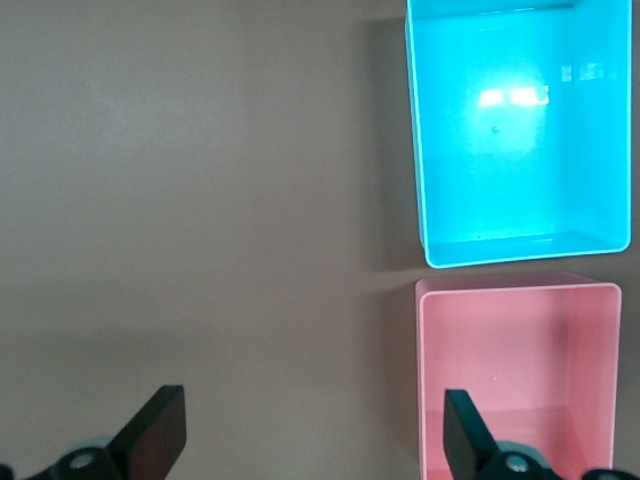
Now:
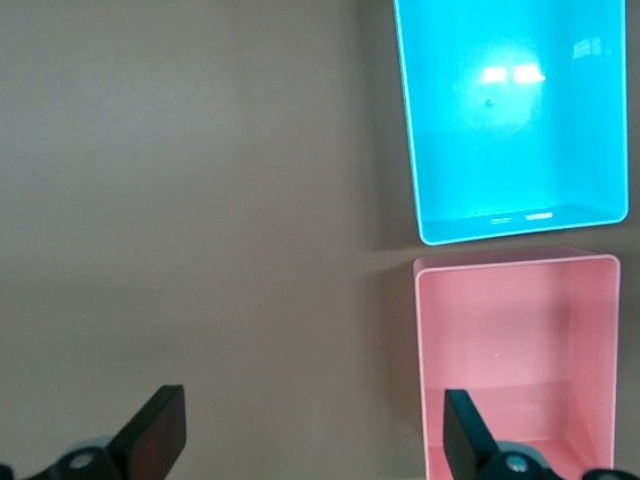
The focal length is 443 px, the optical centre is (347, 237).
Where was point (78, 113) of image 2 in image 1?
[84, 123]
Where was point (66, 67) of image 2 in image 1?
[75, 77]
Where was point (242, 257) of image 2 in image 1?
[244, 273]
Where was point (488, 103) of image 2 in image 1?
[494, 129]
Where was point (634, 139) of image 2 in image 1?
[635, 170]
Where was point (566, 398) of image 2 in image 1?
[563, 424]
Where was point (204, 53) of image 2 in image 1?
[215, 68]
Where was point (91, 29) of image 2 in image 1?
[103, 40]
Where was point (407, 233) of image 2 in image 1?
[411, 254]
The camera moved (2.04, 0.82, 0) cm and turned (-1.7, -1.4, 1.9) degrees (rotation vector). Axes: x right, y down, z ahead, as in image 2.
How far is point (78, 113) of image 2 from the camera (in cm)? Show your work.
In image 1: (84, 123)
Lens distortion: small
With the camera's turn undone = (84, 123) rotated by (1.7, 1.4, -1.9) degrees = (93, 119)
Disparity in x = 93 - 78 = 15 px
Pixels from centre = 93 - 347 = -254 px
Depth = (focal length * move right - pixels from centre * move ahead) / disparity = (443 * 2.04 - (-254) * 0) / 15 = (903.72 - 0) / 15 = 903.72 / 15 = 60.2 cm
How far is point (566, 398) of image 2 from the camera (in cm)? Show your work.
In image 1: (563, 424)
Lens distortion: small
With the camera's turn undone = (563, 424) rotated by (1.7, 1.4, -1.9) degrees = (580, 404)
Disparity in x = 580 - 566 = 14 px
Pixels from centre = 580 - 347 = 233 px
Depth = (focal length * move right - pixels from centre * move ahead) / disparity = (443 * 2.04 - 233 * 0) / 14 = (903.72 - 0) / 14 = 903.72 / 14 = 64.6 cm
